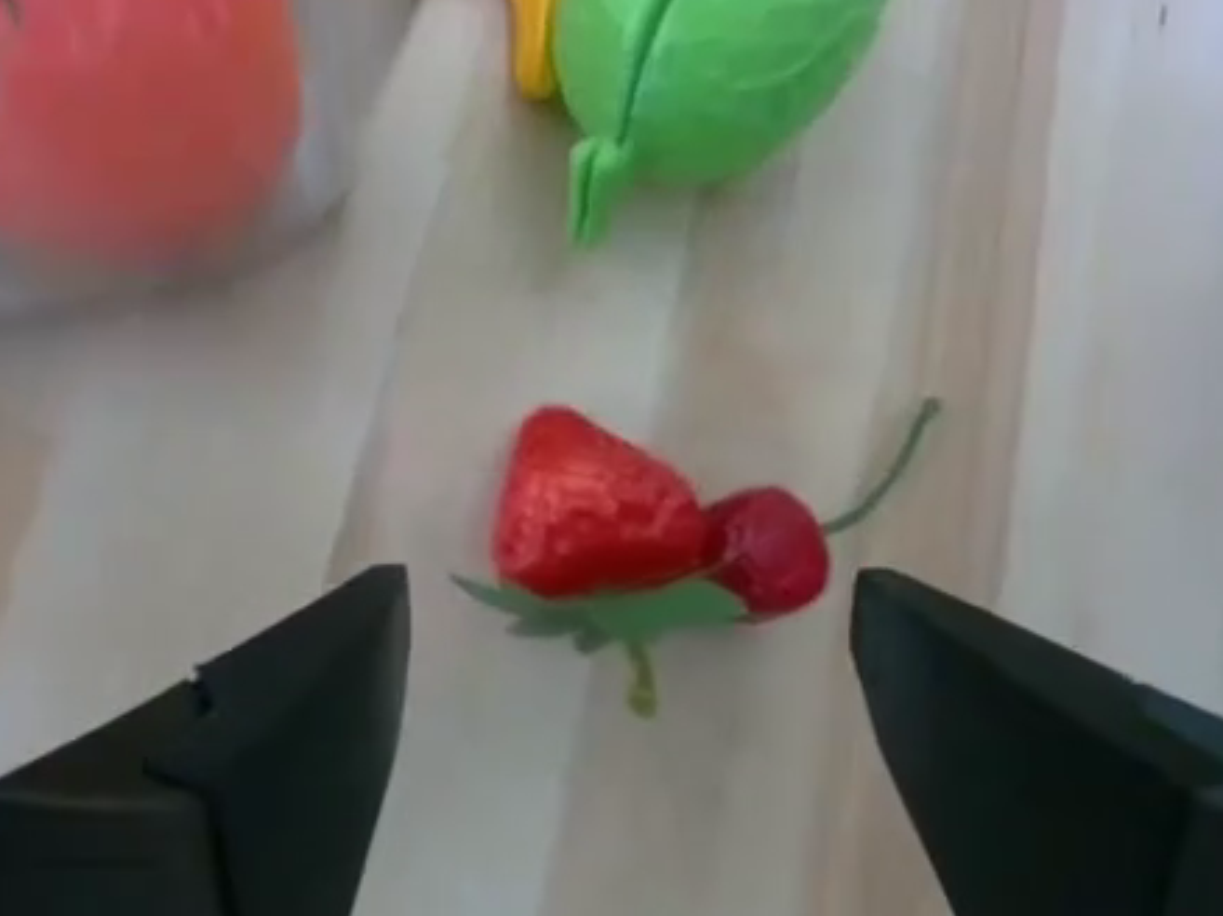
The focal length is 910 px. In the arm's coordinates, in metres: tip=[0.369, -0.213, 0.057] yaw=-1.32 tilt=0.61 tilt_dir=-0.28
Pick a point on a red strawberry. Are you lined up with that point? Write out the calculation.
Red strawberry: at (596, 504)
Spot straight below the gripper: (557, 604)
Gap right in the picture: about 0.003 m
Gap up in the picture: about 0.015 m
Picture right, in the arm's axes = (cos(yaw), sin(yaw)) = (cos(-1.32), sin(-1.32)) = (0.248, -0.969)
Picture up, in the arm's axes = (-sin(yaw), cos(yaw)) = (0.969, 0.248)
Move = gap right * picture right + gap up * picture up = 0.003 * (0.248, -0.969) + 0.015 * (0.969, 0.248) = (0.015, 0.001) m
New position = tip + move = (0.369, -0.213) + (0.015, 0.001) = (0.384, -0.212) m
Distance to move = sqrt(0.015^2 + 0.001^2) = 0.015 m
Lined up (within 0.02 m)? 0.015 < 0.02, so yes
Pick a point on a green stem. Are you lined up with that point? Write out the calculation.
Green stem: at (889, 481)
Spot straight below the gripper: (557, 604)
Gap right in the picture: about 0.070 m
Gap up in the picture: about 0.022 m
Picture right, in the arm's axes = (cos(yaw), sin(yaw)) = (cos(-1.32), sin(-1.32)) = (0.248, -0.969)
Picture up, in the arm's axes = (-sin(yaw), cos(yaw)) = (0.969, 0.248)
Move = gap right * picture right + gap up * picture up = 0.070 * (0.248, -0.969) + 0.022 * (0.969, 0.248) = (0.039, -0.062) m
New position = tip + move = (0.369, -0.213) + (0.039, -0.062) = (0.408, -0.275) m
Distance to move = sqrt(0.039^2 + (-0.062)^2) = 0.073 m
Lined up (within 0.02 m)? 0.073 >= 0.02, so no
